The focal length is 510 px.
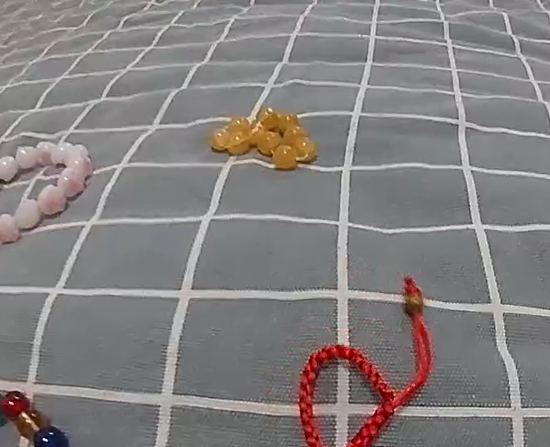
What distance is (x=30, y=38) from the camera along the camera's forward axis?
0.409m

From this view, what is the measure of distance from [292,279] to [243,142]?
0.272 feet

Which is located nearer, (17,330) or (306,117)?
(17,330)

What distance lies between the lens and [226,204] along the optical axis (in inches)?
7.69

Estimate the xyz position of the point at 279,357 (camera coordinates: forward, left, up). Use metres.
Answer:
(0.142, -0.001, -0.038)

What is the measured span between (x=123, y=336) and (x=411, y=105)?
0.175 m

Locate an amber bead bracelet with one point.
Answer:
(267, 137)

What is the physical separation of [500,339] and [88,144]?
0.685ft

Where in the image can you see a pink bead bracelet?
[20, 205]

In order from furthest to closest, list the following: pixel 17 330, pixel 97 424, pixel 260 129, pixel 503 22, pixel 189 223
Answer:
pixel 503 22, pixel 260 129, pixel 189 223, pixel 17 330, pixel 97 424

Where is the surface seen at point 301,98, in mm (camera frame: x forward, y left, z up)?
(256, -12, 65)

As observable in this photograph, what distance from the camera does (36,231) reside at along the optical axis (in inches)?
7.90

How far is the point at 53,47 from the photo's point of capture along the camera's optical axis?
37.4 cm

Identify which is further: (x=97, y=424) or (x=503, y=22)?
(x=503, y=22)

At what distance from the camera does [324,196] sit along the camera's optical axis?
0.195 metres

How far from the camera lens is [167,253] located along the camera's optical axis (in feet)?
0.581

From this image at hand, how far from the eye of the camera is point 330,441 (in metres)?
0.123

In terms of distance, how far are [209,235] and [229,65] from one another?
152mm

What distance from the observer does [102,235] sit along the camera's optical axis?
0.621 feet
